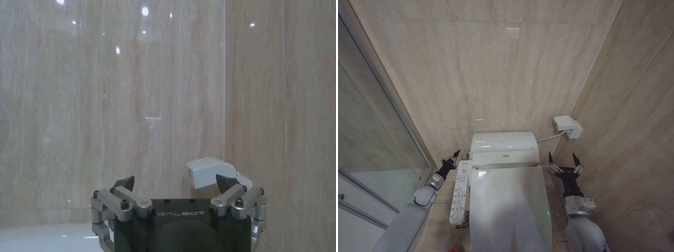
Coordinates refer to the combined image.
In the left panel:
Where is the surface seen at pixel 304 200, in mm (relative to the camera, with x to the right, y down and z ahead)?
(230, 87, 290)

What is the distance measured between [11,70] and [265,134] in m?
0.644

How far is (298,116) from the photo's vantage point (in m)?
0.305

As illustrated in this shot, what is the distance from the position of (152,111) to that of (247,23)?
1.048ft

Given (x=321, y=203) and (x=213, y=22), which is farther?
(x=213, y=22)

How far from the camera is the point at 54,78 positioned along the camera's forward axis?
1.482 feet

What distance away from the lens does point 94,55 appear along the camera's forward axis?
47.3cm

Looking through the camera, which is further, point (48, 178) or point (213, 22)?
point (213, 22)

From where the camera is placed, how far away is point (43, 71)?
1.476 ft

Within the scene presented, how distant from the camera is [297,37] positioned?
0.309 m

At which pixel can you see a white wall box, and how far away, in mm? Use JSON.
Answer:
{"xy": [210, 171], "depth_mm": 403}

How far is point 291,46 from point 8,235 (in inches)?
25.93

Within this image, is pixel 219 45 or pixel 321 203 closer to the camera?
pixel 321 203

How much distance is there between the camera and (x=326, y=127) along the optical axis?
0.839 feet

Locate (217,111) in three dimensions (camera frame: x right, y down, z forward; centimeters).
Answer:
(13.9, -4.5, 49.9)

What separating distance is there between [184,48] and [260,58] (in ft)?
0.685

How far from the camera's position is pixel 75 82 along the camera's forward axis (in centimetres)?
45.8

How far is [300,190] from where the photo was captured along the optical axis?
29.8 cm
